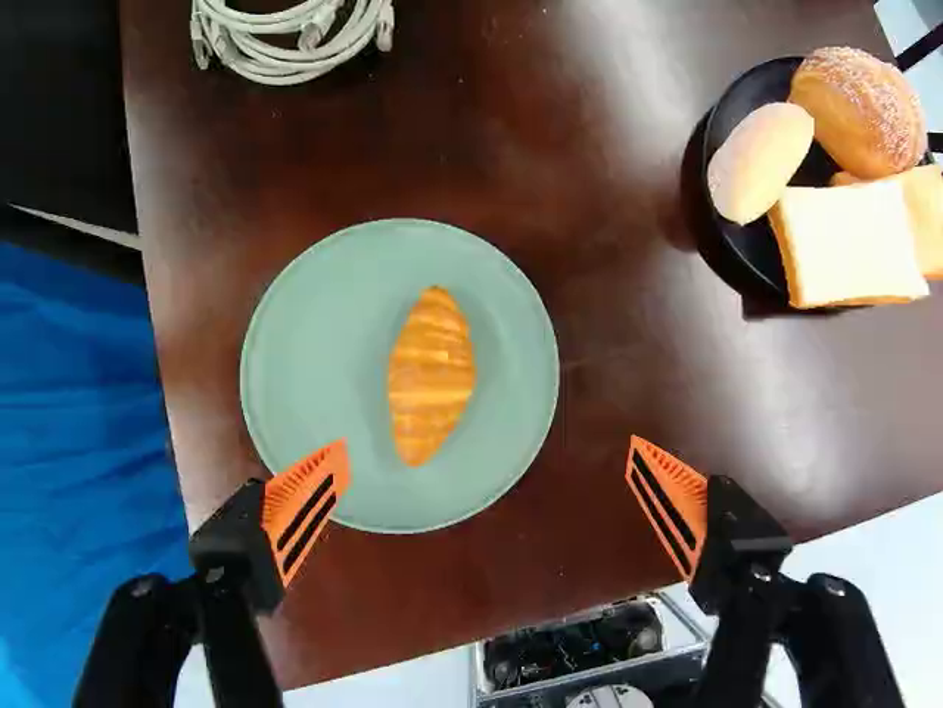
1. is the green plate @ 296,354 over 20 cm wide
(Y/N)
Y.
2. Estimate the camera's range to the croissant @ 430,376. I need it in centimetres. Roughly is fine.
26
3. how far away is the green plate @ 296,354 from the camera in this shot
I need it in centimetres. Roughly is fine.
29
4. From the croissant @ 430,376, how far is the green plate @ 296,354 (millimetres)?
124
